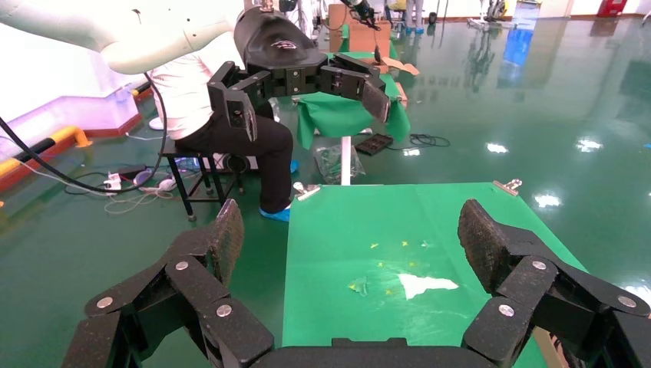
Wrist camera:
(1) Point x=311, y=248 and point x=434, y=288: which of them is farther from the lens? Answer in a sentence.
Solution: As for point x=311, y=248 and point x=434, y=288, the farther away is point x=311, y=248.
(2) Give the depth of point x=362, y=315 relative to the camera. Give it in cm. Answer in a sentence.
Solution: The estimated depth of point x=362, y=315 from the camera is 59.7 cm.
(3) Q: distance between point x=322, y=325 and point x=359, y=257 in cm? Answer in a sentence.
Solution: The Euclidean distance from point x=322, y=325 to point x=359, y=257 measures 18.1 cm.
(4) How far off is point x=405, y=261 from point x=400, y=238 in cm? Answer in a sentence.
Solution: The 3D distance between point x=400, y=238 and point x=405, y=261 comes to 7.1 cm.
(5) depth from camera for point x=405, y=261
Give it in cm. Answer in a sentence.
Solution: The camera depth at point x=405, y=261 is 70.7 cm.
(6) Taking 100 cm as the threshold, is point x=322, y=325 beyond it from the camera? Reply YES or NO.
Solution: NO.
